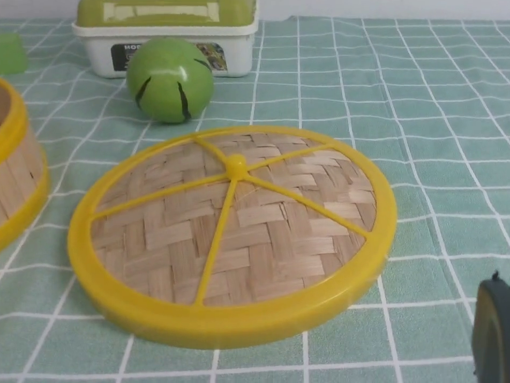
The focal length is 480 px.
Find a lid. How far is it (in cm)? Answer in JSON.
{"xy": [231, 233], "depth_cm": 29.9}
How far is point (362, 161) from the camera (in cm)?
38.3
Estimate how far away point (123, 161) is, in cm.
38.5
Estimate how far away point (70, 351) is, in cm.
26.6
